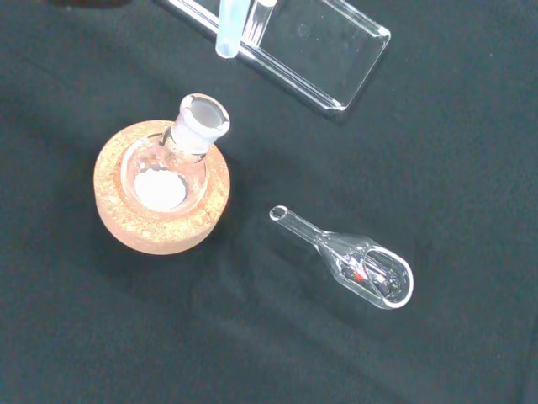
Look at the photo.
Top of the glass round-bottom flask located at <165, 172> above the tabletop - 90 mm
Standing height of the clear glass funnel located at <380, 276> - 15 mm
